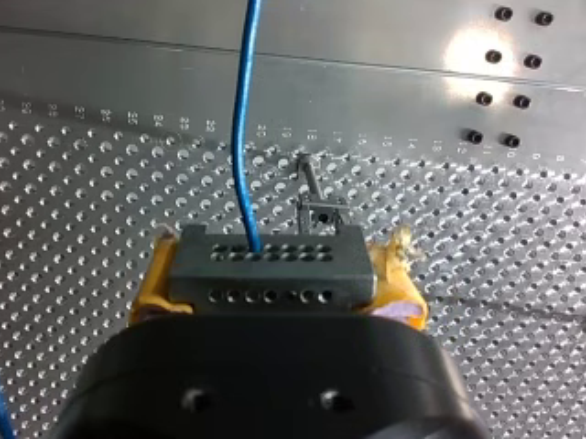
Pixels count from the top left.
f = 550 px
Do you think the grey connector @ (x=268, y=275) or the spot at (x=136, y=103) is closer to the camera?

The grey connector @ (x=268, y=275).

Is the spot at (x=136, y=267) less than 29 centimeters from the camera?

No.

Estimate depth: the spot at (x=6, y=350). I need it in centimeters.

~49.5 centimeters.

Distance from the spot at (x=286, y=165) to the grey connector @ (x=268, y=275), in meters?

~0.333 meters.

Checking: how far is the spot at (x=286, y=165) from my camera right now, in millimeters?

~445 millimeters.

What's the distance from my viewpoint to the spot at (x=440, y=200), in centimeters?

~46.1 centimeters.

